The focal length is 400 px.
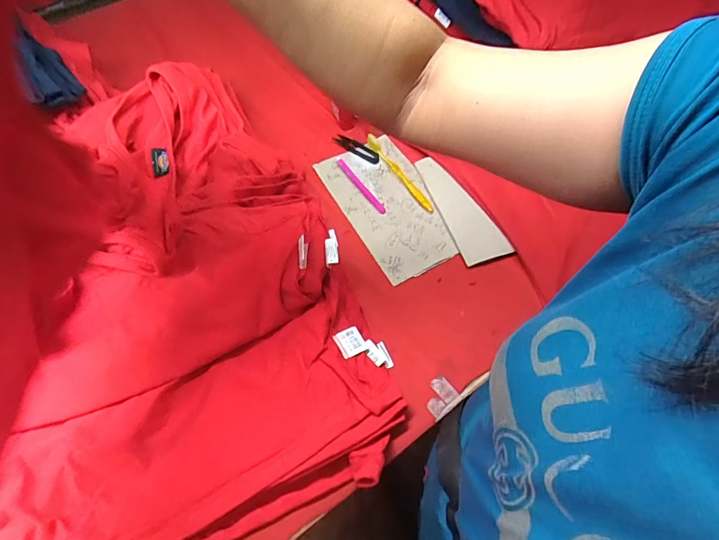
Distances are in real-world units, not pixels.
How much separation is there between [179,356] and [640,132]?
475 mm

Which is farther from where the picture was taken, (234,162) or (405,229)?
(405,229)

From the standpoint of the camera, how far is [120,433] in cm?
43.8

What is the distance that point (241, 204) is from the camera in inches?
20.86

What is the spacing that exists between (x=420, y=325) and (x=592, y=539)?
332 millimetres

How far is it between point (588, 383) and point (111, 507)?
17.98 inches

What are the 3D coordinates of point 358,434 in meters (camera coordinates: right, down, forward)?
(-0.001, 0.176, 0.432)

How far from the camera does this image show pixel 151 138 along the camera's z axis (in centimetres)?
56.8

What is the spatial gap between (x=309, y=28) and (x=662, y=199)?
0.773 ft

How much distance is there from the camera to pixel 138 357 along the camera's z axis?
1.538 feet

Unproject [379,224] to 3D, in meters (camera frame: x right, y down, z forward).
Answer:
(0.030, -0.068, 0.602)

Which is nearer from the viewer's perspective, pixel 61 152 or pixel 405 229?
pixel 61 152

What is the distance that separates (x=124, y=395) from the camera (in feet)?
1.49

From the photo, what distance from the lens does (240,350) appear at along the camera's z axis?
477mm

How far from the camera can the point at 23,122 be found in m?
0.33

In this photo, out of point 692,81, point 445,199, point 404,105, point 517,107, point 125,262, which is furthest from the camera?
point 445,199

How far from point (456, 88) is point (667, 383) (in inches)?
8.28

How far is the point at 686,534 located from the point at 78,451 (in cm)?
50.8

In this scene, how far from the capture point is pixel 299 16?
10.53 inches

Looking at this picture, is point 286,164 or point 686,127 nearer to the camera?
point 686,127

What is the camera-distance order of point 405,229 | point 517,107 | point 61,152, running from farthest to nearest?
1. point 405,229
2. point 61,152
3. point 517,107

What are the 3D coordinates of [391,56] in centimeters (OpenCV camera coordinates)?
(2.3, -15.1, 28.6)

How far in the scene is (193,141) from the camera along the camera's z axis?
0.58 meters
